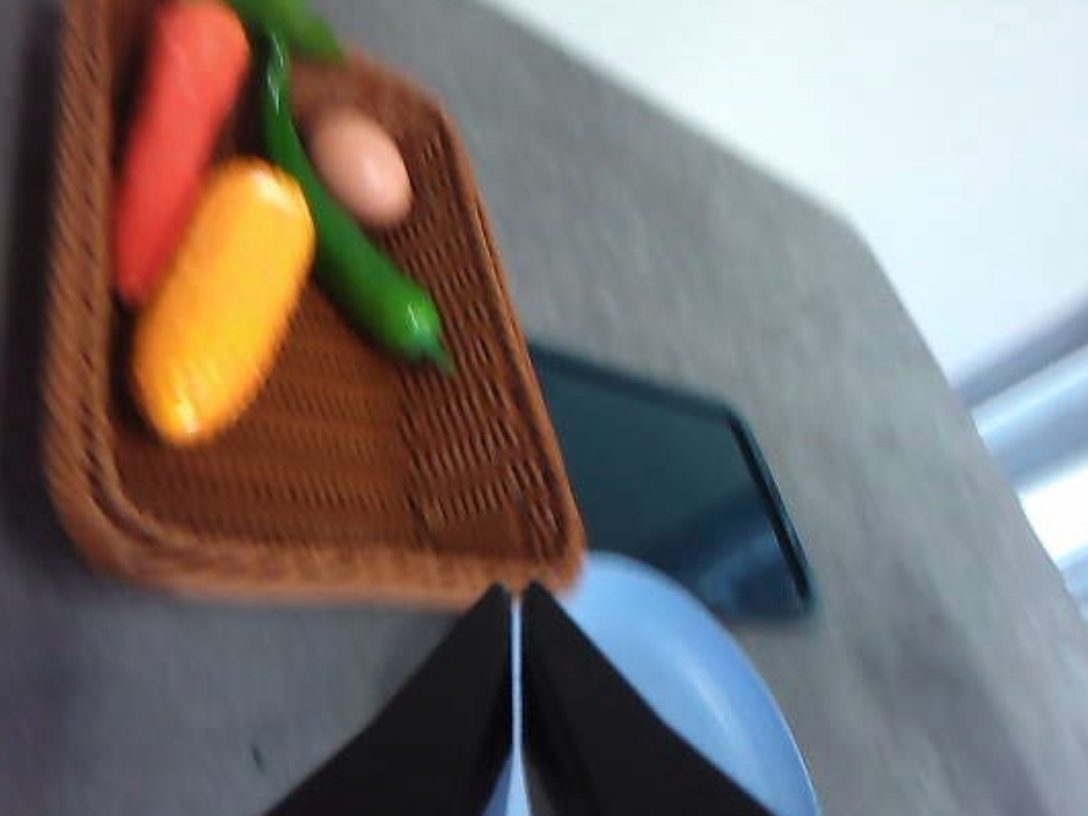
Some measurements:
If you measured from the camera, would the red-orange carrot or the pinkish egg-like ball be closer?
The red-orange carrot.
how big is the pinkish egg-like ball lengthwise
2.8 inches.
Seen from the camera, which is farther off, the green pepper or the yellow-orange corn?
The green pepper.
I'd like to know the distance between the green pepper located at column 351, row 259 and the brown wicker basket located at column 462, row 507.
4.9 inches.
